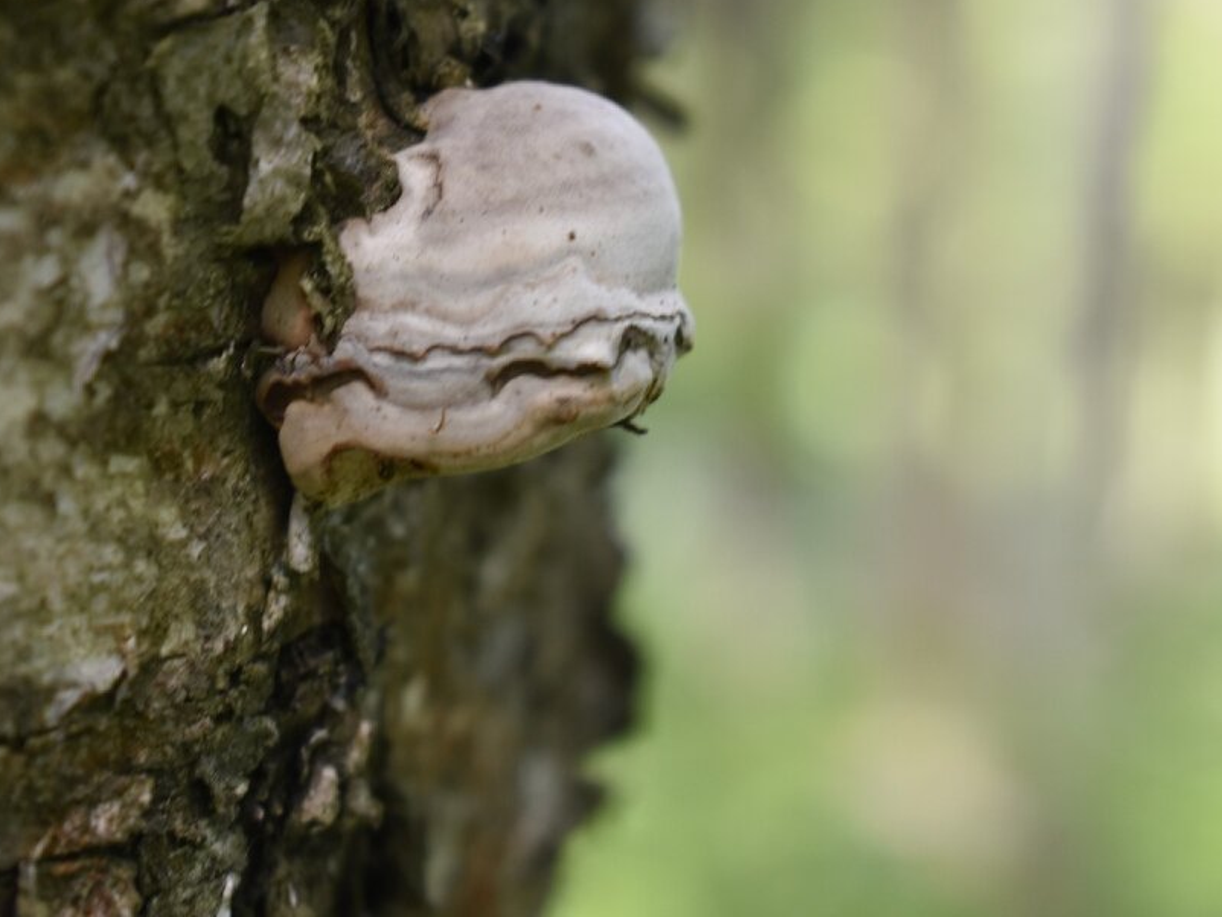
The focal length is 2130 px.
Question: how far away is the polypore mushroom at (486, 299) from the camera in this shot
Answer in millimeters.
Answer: 386 millimeters

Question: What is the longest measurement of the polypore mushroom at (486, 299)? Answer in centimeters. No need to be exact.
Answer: 9 centimeters

